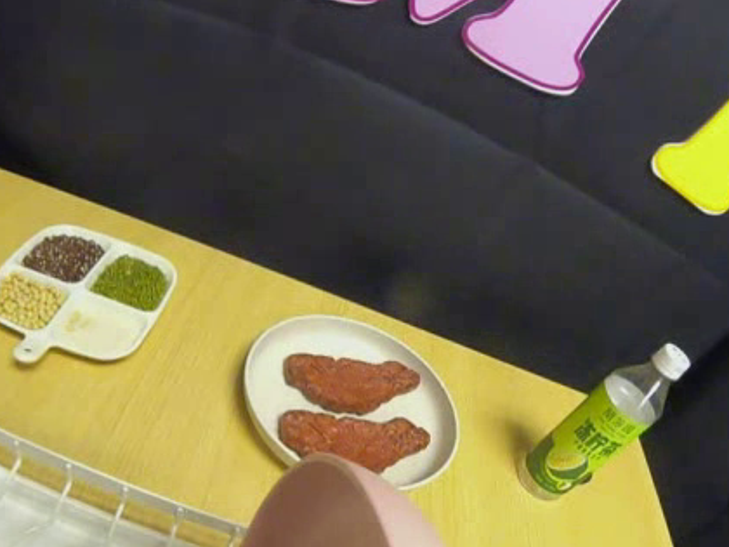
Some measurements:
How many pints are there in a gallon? Eight pints
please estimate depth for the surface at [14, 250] approx. 49 cm
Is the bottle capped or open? The bottle is capped with a white lid.
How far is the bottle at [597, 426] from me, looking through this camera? approx. 43 cm
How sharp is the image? The image is a little soft, with fine details slightly blurred.
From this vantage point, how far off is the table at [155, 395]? approx. 43 cm
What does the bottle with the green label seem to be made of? It seems to be made of clear plastic.
